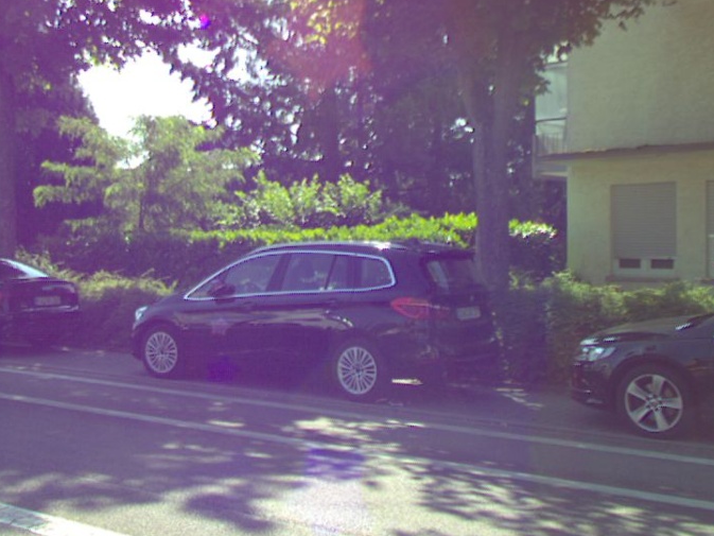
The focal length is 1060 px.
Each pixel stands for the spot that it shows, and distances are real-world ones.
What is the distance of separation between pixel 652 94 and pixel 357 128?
21001 millimetres

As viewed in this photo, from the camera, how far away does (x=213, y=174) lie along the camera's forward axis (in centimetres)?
2337

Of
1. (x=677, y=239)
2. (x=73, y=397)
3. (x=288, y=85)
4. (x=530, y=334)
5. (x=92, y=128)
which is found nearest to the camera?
(x=73, y=397)

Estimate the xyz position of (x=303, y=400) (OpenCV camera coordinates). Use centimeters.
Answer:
(-60, 136, 1131)

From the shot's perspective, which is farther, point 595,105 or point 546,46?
point 595,105

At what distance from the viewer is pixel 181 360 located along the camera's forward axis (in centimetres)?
1233

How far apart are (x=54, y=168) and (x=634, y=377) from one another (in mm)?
16816

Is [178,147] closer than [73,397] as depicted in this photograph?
No

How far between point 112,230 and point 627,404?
53.7ft

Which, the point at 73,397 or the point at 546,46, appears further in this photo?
the point at 546,46

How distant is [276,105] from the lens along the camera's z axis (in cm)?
3563

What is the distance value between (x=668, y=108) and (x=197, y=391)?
11.8 m

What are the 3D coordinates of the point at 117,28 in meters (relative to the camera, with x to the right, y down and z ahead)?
(-4.39, -4.26, 18.80)

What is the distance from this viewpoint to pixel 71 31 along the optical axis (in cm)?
1835

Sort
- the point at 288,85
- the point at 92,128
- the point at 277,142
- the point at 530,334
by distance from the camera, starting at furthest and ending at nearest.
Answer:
the point at 277,142
the point at 288,85
the point at 92,128
the point at 530,334

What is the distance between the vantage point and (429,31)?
12.9m

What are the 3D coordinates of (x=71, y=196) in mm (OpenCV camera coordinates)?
(-6174, -1471, 22184)

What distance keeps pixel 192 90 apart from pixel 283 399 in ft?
85.9

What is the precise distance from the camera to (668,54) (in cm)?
2014

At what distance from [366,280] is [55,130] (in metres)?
15.8

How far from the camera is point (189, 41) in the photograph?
784 inches

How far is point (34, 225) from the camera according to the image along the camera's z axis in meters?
24.4

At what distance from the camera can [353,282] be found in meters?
11.1
